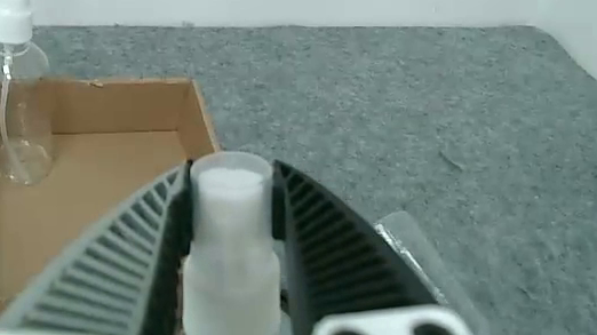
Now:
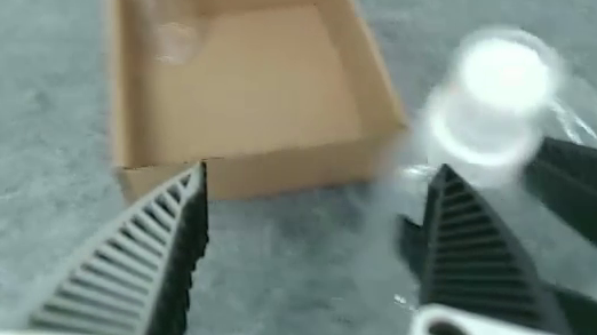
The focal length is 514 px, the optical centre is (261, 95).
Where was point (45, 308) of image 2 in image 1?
on the gripper
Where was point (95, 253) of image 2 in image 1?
on the gripper
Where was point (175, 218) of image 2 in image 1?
on the gripper
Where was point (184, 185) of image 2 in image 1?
on the gripper
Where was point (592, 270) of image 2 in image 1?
out of view
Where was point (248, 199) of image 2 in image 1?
out of view
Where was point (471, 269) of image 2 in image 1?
on the gripper
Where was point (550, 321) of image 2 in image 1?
on the gripper
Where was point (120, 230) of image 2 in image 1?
on the gripper
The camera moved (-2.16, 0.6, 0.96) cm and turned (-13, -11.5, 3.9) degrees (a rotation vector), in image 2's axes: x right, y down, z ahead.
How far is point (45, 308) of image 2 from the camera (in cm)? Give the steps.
Match in image 1: it moves with the camera, so can't triangulate
Depth ~ 8.1 cm
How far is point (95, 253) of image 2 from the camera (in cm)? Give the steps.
Match in image 1: it moves with the camera, so can't triangulate
Depth ~ 9.3 cm
